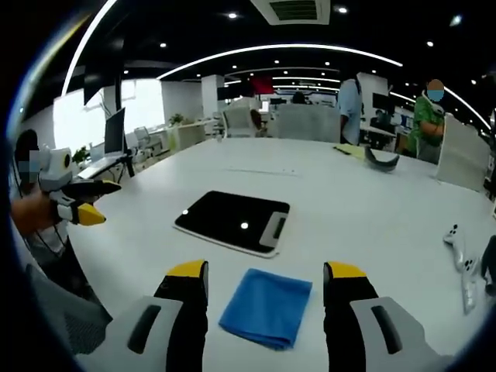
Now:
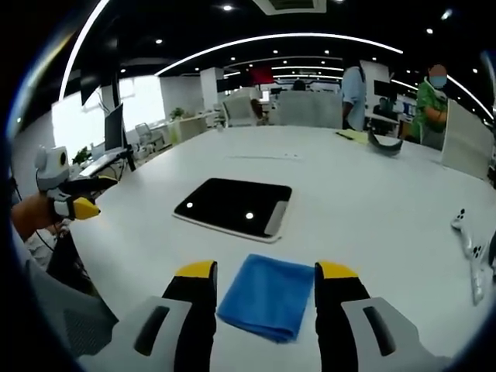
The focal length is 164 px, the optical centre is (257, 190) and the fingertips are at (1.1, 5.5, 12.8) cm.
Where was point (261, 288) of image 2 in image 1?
[260, 301]
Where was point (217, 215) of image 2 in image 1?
[217, 228]
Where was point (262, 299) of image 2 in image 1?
[261, 311]
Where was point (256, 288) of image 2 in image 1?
[256, 301]
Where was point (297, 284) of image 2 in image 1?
[295, 297]
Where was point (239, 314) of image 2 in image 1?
[240, 324]
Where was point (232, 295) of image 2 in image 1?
[233, 307]
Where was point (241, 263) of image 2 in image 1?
[241, 277]
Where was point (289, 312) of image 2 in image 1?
[287, 323]
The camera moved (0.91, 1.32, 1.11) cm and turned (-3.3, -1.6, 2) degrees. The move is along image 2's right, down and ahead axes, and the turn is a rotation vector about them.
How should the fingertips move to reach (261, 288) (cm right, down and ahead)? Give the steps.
In image 1: (260, 301)
Lens distortion: too large to triangulate
Depth by eye ≈ 16.7 cm
Right of the camera ≈ 0.5 cm
Down from the camera ≈ 11.6 cm
Offset = (right, down, depth) - fingertips = (0.5, 11.6, 16.7) - (1.1, 5.5, 12.8) = (-0.6, 6.1, 3.9) cm
If I closed now, would that point be between the fingertips? no
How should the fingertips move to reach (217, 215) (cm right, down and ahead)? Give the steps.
In image 1: (217, 228)
Lens distortion: small
Corrected for the turn = (217, 228) rotated by (3.3, 1.6, -2) degrees = (223, 219)
Shift in x = 223 - 217 = 6 px, too small to triangulate
Depth by eye ≈ 30.5 cm
Right of the camera ≈ -7.6 cm
Down from the camera ≈ 4.8 cm
Offset = (right, down, depth) - fingertips = (-7.6, 4.8, 30.5) - (1.1, 5.5, 12.8) = (-8.7, -0.7, 17.7) cm
If I closed now, would that point be between the fingertips? no
